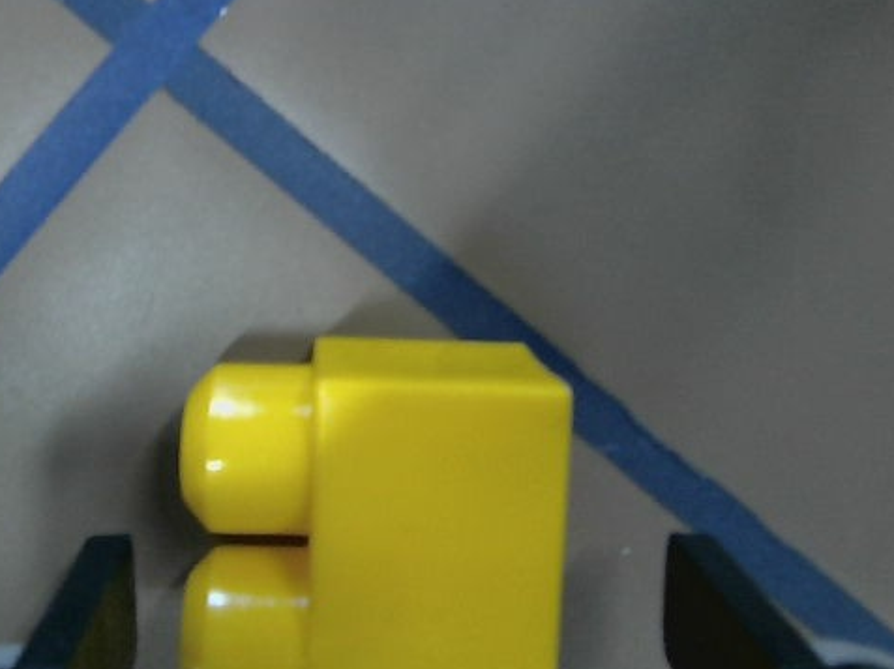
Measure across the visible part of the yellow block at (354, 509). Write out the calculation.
Real size ≈ 5.8 cm
Edges: (190, 509), (566, 509)
Size in pixels = 566 − 190 = 376 px
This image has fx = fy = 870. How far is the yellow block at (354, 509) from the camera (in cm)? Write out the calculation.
Depth = focal length × real size / size in pixels = 870 × 5.8 / 376 = 13.4 cm
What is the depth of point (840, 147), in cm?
16.2
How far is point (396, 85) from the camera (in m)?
0.158
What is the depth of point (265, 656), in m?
0.132
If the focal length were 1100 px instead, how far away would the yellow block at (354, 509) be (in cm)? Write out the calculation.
Depth = focal length × real size / size in pixels = 1100 × 5.8 / 376 = 17.0 cm
